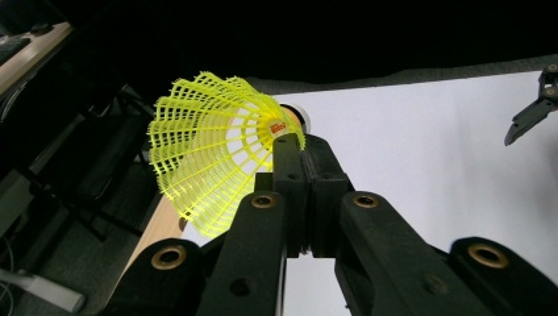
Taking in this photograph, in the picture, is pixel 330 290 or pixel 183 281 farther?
pixel 330 290

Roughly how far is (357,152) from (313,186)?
0.34 metres

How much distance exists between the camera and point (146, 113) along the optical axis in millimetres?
1156

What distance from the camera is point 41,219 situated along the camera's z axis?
63.55 inches

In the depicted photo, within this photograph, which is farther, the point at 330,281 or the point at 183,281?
the point at 330,281

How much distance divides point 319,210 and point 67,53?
1.11 metres

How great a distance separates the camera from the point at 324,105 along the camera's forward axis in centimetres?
48.0

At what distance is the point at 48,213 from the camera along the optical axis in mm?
1623

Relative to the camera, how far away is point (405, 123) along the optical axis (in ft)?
1.33

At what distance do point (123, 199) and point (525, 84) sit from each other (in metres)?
1.65

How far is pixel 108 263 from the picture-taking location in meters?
1.27

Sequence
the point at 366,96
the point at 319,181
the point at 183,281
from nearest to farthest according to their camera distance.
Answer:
the point at 183,281 < the point at 319,181 < the point at 366,96

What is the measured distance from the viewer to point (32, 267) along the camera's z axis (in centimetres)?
140.7

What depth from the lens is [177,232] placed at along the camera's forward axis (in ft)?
1.47

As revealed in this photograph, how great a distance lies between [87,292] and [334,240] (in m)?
1.51

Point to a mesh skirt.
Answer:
(209, 158)

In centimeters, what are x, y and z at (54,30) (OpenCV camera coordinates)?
(-84.7, -48.0, 106.9)

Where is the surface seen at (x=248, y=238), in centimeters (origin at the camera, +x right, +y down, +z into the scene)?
(-0.7, 1.7, 6.1)
